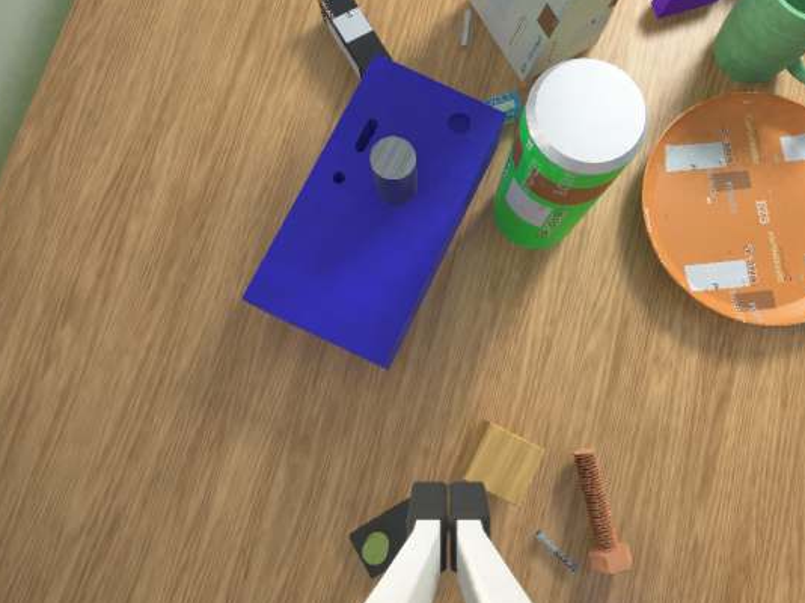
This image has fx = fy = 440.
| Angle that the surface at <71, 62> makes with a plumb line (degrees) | 90° |
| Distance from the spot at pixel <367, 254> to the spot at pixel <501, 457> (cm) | 16.1cm |
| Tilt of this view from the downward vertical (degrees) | 13° |
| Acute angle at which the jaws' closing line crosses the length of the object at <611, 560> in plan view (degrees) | 77° |
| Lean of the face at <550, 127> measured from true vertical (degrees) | 90° |
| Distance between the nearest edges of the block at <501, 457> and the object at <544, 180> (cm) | 13.6cm |
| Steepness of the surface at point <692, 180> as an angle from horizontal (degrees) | 0° |
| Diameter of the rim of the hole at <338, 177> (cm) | 0.9cm |
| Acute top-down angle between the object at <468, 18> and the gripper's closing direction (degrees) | 83° |
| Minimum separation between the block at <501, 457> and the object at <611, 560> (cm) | 2.8cm |
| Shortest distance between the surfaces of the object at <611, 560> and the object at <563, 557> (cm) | 1.1cm |
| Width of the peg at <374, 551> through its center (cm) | 1.7cm |
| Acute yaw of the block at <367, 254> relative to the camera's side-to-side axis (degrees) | 64° |
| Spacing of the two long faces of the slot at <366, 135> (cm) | 0.8cm |
